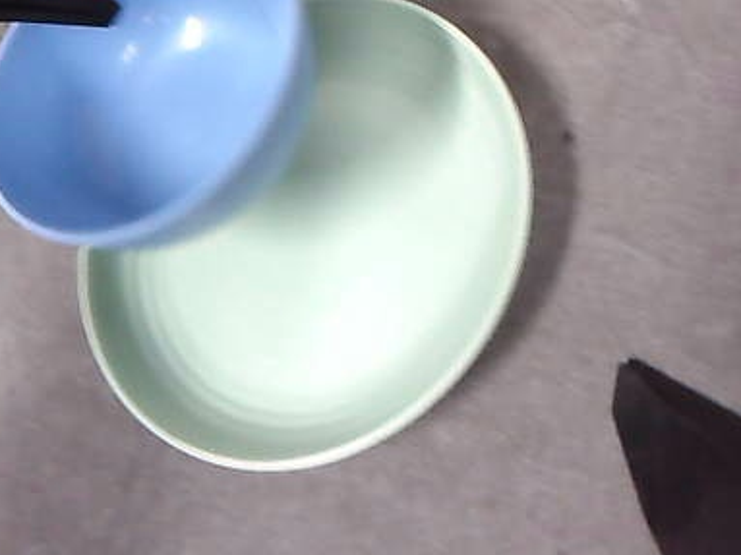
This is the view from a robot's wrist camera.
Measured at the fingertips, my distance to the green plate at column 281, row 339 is 23.5cm.
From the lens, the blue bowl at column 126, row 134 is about 36.8cm away.
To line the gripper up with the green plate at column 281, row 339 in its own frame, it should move 0.6cm left and 11.7cm down.
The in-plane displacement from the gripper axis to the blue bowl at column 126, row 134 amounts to 7.1cm left and 4.3cm down.
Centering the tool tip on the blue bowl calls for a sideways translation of 7.1cm left.
